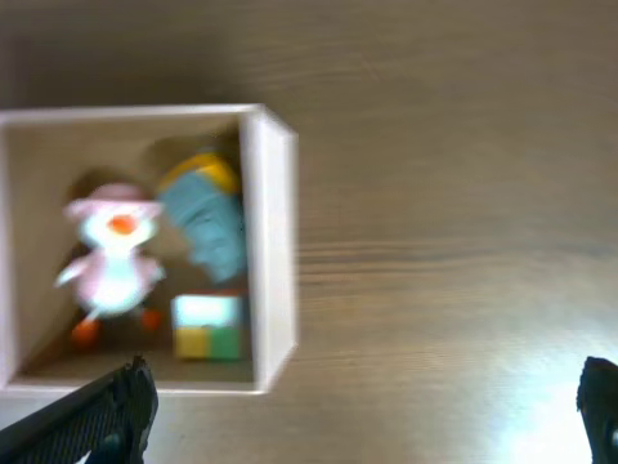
from the fingertips, is the pink hat at [112, 195] under 400 mm away
Return a boolean.
true

How far ahead of the fingertips is the container at [41, 147], measured along the gripper's pointing direction?
241 mm

What direction, left or right, puts the gripper in line with the container at [41, 147]?
left

